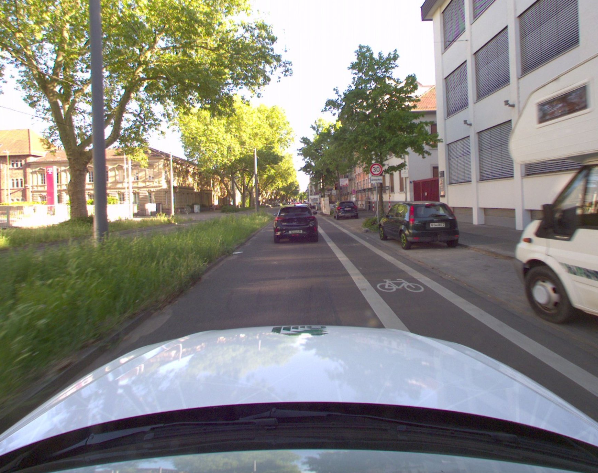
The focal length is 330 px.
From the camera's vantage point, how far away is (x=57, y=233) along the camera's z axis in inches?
621

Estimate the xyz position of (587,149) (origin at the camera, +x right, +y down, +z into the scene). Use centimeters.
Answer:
(281, -85, 323)

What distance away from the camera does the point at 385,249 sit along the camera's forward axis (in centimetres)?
1040

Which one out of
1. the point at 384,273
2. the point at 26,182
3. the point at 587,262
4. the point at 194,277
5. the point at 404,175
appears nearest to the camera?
the point at 587,262

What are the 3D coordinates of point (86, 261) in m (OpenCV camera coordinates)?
(-3.11, 0.35, 4.88)

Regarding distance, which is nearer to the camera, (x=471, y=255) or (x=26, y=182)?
(x=471, y=255)

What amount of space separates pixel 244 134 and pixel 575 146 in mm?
62175

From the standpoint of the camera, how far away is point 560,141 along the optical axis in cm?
354

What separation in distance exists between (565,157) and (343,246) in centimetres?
780

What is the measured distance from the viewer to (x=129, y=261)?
558 centimetres

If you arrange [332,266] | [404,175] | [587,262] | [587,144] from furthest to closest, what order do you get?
[404,175] > [332,266] > [587,262] > [587,144]

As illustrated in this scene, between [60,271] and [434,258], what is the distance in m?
7.87

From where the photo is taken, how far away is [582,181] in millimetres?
3574

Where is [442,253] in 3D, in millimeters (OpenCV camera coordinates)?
(3897, 431, 9274)

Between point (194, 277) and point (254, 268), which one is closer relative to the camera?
point (194, 277)

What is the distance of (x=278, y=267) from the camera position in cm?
793

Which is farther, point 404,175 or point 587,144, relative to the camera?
point 404,175

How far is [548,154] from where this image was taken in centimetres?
373

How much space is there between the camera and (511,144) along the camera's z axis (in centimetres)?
433

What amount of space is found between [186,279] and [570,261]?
5449 millimetres

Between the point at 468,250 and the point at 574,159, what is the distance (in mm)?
6306

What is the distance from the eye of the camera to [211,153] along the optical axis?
5665cm

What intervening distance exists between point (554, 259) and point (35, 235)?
17.9 m
